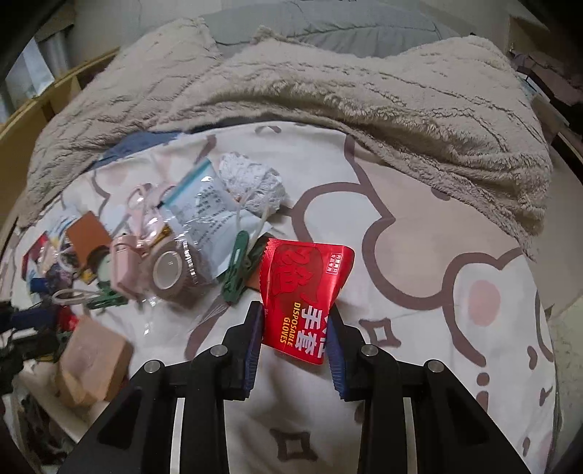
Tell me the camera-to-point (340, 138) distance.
About 23 cm

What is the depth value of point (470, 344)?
About 12 cm

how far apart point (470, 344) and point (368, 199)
About 16 cm

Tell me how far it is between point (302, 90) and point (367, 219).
About 18 cm

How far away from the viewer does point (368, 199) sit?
About 21 cm

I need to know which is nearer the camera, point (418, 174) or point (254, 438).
Point (254, 438)

